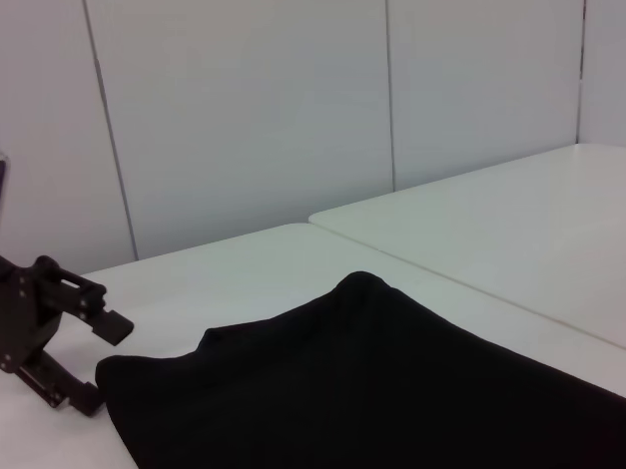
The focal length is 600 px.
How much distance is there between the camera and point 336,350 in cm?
46.4

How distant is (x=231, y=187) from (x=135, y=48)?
0.205 m

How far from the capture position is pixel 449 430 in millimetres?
363

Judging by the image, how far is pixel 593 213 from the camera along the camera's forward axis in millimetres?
730

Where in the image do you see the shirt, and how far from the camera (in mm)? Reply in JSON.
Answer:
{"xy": [394, 394], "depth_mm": 403}

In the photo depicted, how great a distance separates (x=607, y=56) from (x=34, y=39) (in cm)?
85.5

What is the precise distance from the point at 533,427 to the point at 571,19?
2.771ft

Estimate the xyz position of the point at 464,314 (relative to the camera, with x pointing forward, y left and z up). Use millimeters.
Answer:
(506, -127, -67)

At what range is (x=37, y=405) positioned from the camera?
1.436ft

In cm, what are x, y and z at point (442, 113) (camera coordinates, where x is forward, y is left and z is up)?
(93.5, -20.1, 18.8)

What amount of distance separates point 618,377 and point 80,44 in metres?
0.627

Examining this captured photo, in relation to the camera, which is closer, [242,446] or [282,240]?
[242,446]

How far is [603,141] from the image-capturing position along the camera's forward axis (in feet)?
3.430

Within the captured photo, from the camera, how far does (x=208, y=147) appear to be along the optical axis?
781 millimetres

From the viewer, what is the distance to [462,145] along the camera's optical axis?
0.971 m

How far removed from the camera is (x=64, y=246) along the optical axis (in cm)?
72.9

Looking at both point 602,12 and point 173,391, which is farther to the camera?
point 602,12

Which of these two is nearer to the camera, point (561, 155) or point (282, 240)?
point (282, 240)
